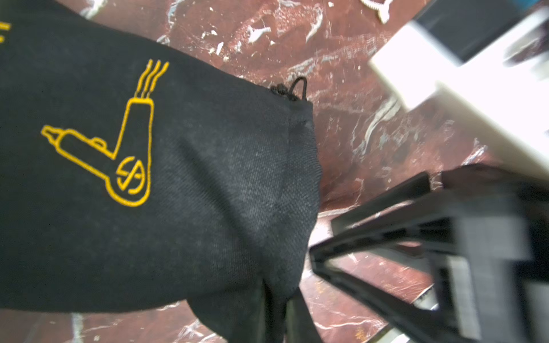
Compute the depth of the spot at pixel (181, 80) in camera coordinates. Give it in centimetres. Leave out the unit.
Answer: 14.5
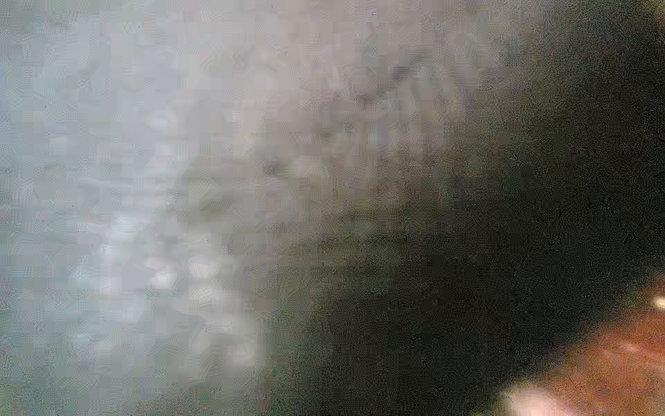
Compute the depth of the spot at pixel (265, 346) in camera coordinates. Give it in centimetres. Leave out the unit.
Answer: 5.4
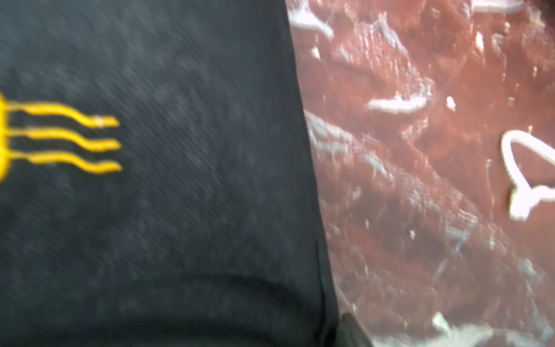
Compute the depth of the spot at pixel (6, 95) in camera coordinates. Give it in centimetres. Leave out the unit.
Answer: 7.6
